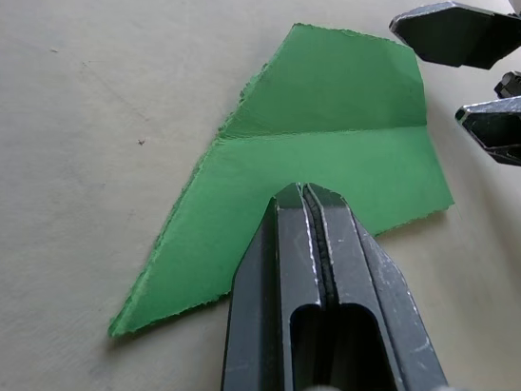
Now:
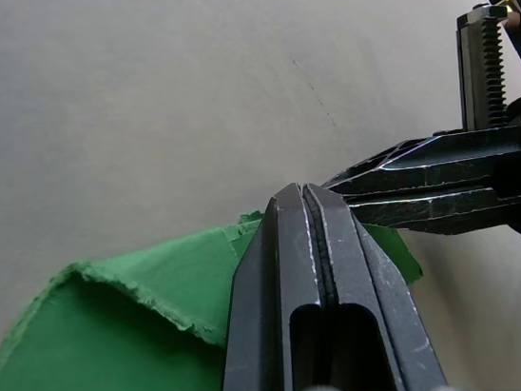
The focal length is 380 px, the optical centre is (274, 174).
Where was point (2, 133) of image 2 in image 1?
[200, 91]
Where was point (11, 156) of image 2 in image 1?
[206, 106]
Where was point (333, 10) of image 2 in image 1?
hidden
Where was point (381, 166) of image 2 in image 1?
moved
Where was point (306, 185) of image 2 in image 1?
on the gripper
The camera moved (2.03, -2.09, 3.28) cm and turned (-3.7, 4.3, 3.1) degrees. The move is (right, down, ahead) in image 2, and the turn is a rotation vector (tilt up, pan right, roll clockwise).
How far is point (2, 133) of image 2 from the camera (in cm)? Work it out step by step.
In image 1: (200, 91)
Lens distortion: small
With the camera's turn undone = (200, 91) rotated by (3.7, -4.3, -3.1) degrees = (163, 68)
Disparity in x = 163 - 2 = 161 px
Pixels from centre = 163 - 274 = -111 px
Depth = (focal length × move right - pixels from centre × move ahead) / disparity = (380 × 2.03 - (-111) × 3.28) / 161 = (771.4 - (-364.08)) / 161 = 1135.48 / 161 = 7.1 cm
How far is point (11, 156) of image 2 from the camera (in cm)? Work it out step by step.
In image 1: (206, 106)
Lens distortion: small
With the camera's turn undone = (206, 106) rotated by (3.7, -4.3, -3.1) degrees = (171, 84)
Disparity in x = 171 - 11 = 160 px
Pixels from centre = 171 - 274 = -103 px
Depth = (focal length × move right - pixels from centre × move ahead) / disparity = (380 × 2.03 - (-103) × 3.28) / 160 = (771.4 - (-337.84)) / 160 = 1109.24 / 160 = 6.9 cm
